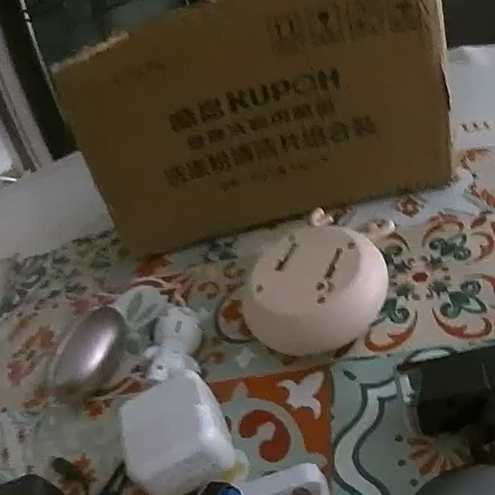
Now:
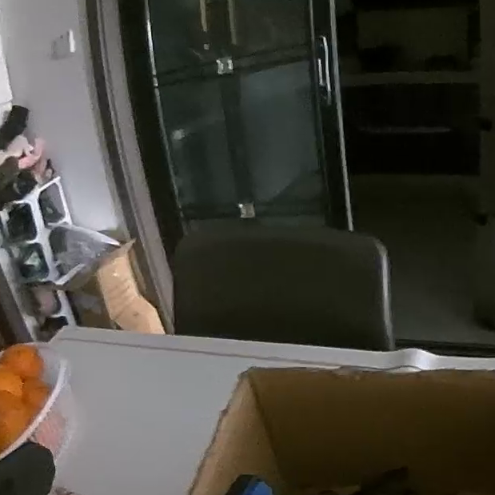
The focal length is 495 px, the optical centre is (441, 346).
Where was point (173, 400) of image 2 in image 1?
[70, 183]
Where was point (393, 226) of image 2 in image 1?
hidden
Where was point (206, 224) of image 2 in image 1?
hidden
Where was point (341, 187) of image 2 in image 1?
hidden
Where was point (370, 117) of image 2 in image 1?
hidden
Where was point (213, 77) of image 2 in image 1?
out of view
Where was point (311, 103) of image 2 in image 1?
out of view
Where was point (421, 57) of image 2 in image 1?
out of view
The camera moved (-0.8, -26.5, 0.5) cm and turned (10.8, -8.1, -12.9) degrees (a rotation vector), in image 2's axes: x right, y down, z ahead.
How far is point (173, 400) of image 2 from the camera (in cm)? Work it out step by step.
Match in image 1: (70, 183)
Lens distortion: too large to triangulate
Depth ~ 54.9 cm
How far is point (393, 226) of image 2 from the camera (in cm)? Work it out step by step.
Match in image 1: hidden, so can't triangulate
Depth ~ 267.8 cm
